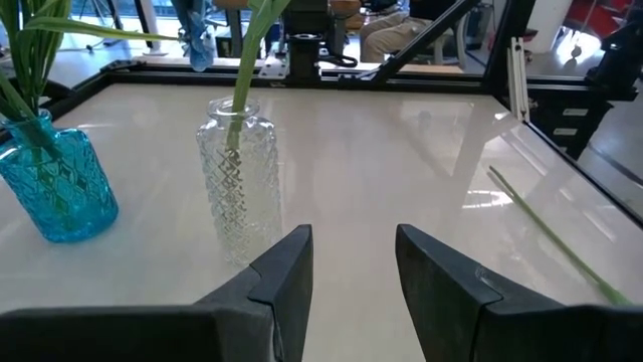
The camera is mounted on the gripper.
the green stem near (x=613, y=295) lateral offset from the fingertips: Right by 23.0 cm.
jaw tips to the green stem near (x=613, y=295) forward along the tool axis: 12.5 cm.
the green stem near (x=613, y=295) up/down offset (gripper frame): Down by 12.3 cm.
